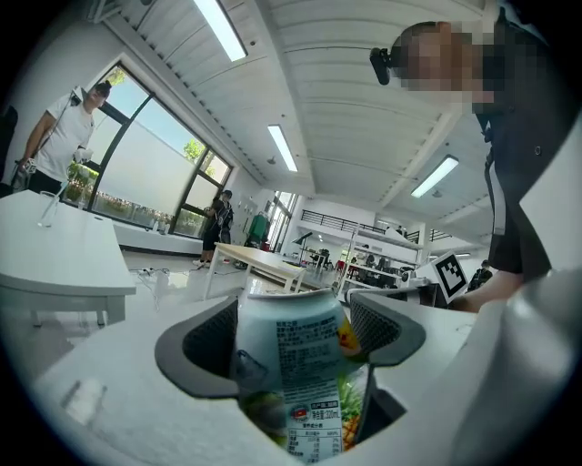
The distance from the camera to pixel (341, 161) is 8 ft.
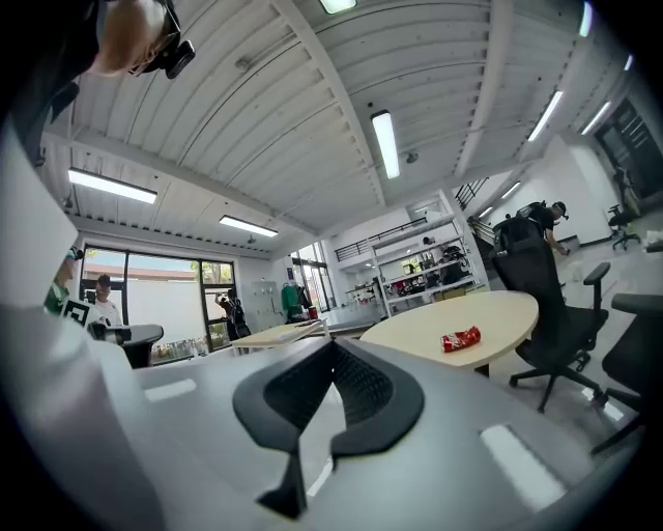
The distance from the camera to pixel (320, 295) is 17 ft.
